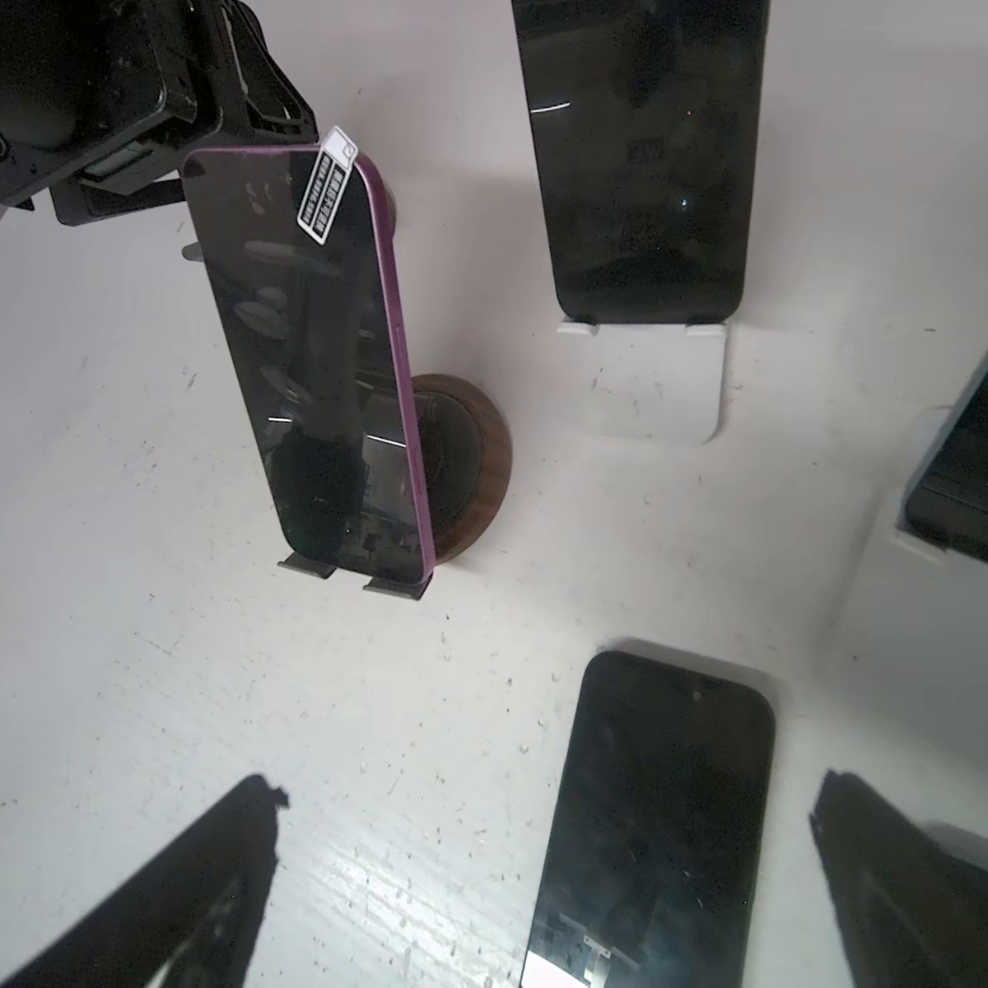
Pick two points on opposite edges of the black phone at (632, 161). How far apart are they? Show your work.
Physical span ≈ 7.1 cm
Endpoints: (537, 161), (754, 161)
Span in the image = 754 - 537 = 217 px
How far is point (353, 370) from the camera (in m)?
0.19
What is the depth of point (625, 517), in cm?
24.4
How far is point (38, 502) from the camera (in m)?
0.34
